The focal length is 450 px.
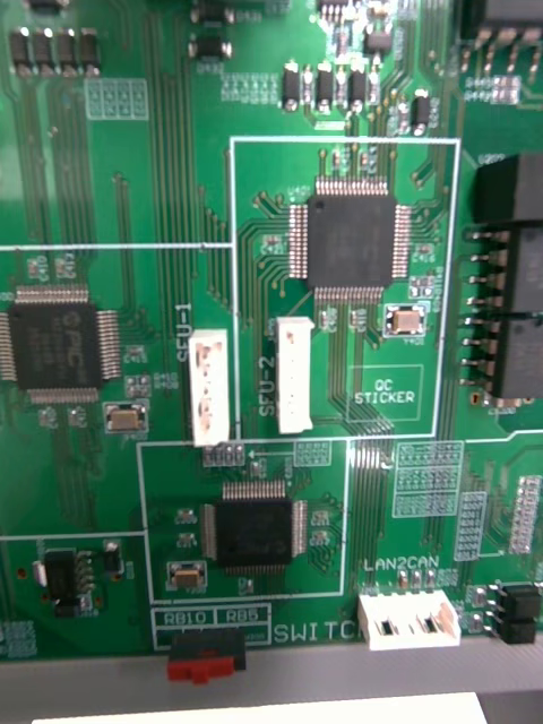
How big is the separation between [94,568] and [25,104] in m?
0.054

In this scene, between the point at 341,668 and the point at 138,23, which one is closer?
the point at 138,23

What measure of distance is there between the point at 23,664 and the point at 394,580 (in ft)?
0.173

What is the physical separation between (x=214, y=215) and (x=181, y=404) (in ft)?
0.071

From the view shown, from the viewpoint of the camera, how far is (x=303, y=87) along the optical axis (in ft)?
0.148

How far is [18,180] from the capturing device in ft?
0.150

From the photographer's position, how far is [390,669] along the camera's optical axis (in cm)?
6.5

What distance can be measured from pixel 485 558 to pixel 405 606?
0.042ft

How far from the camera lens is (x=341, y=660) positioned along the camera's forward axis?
2.51 inches

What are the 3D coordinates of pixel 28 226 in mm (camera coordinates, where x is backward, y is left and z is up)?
(-47, 25, 14)

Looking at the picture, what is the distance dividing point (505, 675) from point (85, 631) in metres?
0.062

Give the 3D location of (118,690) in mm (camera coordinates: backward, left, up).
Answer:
(-63, 21, -47)

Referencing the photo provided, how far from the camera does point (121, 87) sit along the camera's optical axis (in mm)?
44

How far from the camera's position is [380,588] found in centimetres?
6.1

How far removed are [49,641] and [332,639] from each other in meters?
0.039

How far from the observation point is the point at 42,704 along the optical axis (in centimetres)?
6.3

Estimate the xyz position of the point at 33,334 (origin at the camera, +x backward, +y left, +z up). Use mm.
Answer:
(-49, 26, 3)

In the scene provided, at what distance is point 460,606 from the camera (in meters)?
0.062

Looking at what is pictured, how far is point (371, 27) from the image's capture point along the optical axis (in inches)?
1.73
